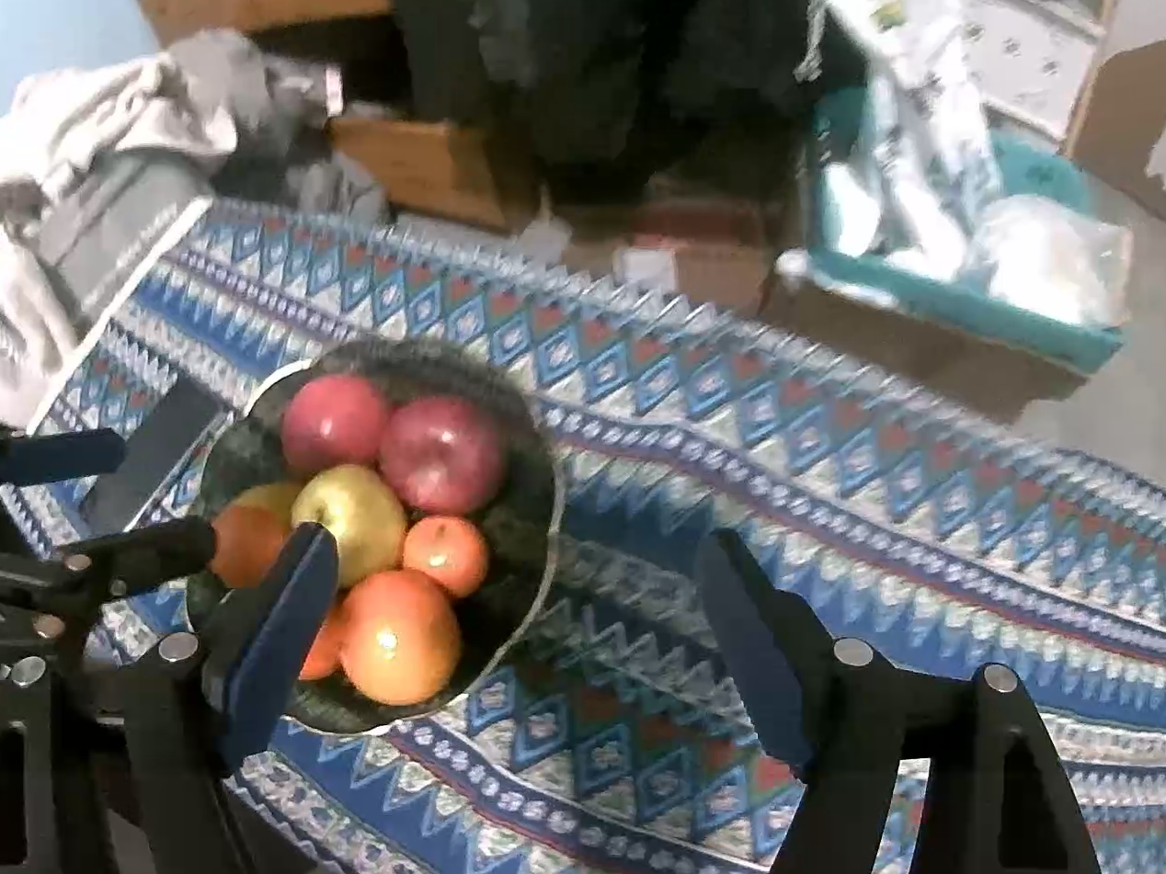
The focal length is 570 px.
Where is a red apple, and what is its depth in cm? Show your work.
Pixel: (443, 455)
Edge pixels: (379, 455), (505, 455)
Span in pixels = 505 - 379 = 126 px
Actual span ~ 7.1 cm
Depth = focal length * actual span / span in pixels = 570 * 7.1 / 126 = 32.1 cm
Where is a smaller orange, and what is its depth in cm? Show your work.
Pixel: (443, 547)
Edge pixels: (411, 528), (485, 574)
Span in pixels = sqrt((485 - 411)**2 + (574 - 528)**2) = 87 px
Actual span ~ 4.6 cm
Depth = focal length * actual span / span in pixels = 570 * 4.6 / 87 = 30.1 cm
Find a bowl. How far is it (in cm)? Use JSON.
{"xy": [520, 522], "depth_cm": 29.9}
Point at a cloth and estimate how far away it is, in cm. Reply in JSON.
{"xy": [586, 821], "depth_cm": 21.3}
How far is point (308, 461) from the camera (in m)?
0.32
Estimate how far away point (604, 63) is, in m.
0.46
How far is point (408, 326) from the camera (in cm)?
41.6
